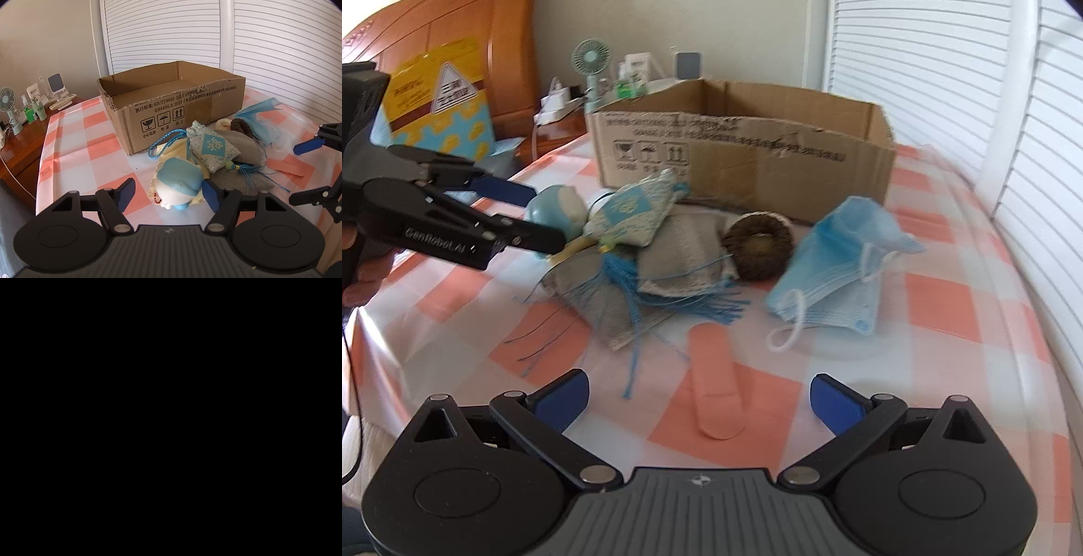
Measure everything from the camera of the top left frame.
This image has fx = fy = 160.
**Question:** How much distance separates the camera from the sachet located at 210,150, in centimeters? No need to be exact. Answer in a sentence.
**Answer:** The sachet located at 210,150 is at a depth of 17 centimeters.

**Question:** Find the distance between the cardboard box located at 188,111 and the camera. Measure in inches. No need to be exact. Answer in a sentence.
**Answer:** Seen from the camera, the cardboard box located at 188,111 lies at a depth of 9 inches.

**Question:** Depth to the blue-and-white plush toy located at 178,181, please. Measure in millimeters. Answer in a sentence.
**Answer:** From where the picture was taken, the blue-and-white plush toy located at 178,181 is about 132 millimeters away.

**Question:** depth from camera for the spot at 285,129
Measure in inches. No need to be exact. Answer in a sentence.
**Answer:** Relative to the camera, the spot at 285,129 sits at a depth of 10 inches.

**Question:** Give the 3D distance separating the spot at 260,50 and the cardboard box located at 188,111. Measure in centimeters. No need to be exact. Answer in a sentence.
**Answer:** A string stretched from the spot at 260,50 to the cardboard box located at 188,111 would measure 39 centimeters.

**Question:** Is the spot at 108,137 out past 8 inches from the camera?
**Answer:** Yep.

